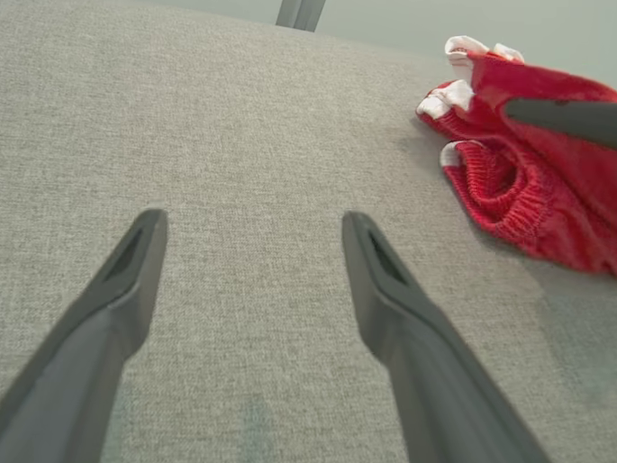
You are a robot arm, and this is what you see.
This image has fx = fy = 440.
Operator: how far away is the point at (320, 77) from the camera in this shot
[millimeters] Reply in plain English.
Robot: Approximately 328 mm.
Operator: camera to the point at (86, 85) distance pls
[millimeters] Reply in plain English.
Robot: The depth is 229 mm.
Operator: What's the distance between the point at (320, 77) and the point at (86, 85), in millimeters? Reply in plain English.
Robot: Around 170 mm, point to point.
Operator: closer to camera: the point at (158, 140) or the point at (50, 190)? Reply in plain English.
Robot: Going with the point at (50, 190).
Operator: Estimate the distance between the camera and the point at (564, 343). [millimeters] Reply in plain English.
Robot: 228 mm.
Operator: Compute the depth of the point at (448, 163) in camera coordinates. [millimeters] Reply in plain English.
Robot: The camera is 283 mm from the point at (448, 163).
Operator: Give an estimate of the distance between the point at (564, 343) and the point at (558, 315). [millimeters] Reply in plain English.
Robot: It comes to 15 mm.
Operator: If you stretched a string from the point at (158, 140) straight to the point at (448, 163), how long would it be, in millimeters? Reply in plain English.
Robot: I'd say 175 mm.
